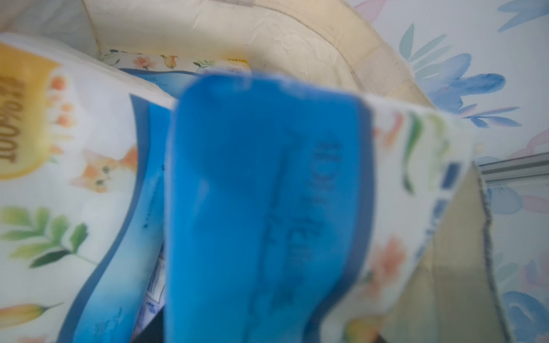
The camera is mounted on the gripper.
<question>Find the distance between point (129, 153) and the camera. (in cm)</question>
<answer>Point (129, 153) has a depth from the camera of 7.1cm.</answer>
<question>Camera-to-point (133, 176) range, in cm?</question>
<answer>The camera is separated from point (133, 176) by 7.2cm.</answer>
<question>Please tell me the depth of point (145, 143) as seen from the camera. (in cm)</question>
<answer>The range from the camera to point (145, 143) is 7.3cm.</answer>
